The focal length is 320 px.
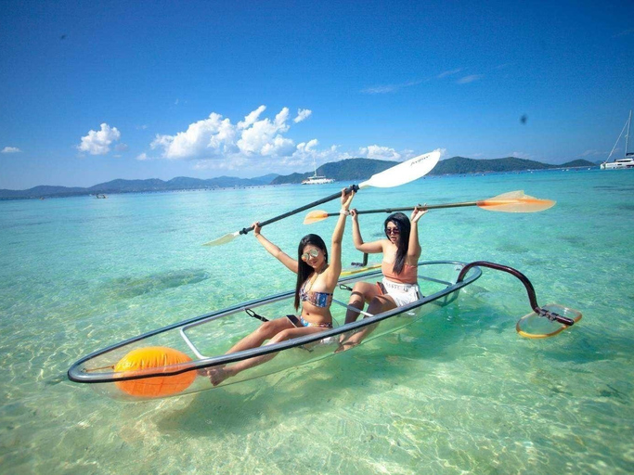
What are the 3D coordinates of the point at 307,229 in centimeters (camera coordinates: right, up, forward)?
(-50, 42, 1720)

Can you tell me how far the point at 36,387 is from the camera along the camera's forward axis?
13.9 feet

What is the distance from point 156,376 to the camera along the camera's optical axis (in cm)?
287

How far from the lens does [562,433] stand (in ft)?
9.91

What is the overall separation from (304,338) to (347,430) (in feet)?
3.39

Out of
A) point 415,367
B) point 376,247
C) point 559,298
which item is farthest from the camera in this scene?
point 559,298

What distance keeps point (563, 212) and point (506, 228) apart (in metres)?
6.48

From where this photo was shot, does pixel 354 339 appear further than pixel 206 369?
Yes

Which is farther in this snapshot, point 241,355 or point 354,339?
point 354,339

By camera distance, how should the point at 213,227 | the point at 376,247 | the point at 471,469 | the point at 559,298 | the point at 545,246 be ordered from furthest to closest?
the point at 213,227, the point at 545,246, the point at 559,298, the point at 376,247, the point at 471,469

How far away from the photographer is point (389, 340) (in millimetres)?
4786

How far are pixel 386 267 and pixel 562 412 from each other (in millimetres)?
2527

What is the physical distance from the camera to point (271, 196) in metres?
61.6

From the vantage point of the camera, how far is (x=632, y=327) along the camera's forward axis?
4.90 metres

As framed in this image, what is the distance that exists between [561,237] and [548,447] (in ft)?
36.1

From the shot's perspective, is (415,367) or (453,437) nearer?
(453,437)

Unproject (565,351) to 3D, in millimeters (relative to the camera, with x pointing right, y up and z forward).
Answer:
(3444, -1576, 4345)

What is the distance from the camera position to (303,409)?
3.55 m

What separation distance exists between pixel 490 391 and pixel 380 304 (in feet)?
5.27

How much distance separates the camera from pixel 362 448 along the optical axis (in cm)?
303

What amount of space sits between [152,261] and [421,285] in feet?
30.5

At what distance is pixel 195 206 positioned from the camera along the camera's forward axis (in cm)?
4175

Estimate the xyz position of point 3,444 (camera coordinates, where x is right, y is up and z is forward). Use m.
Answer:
(-3.21, -2.13, 3.29)
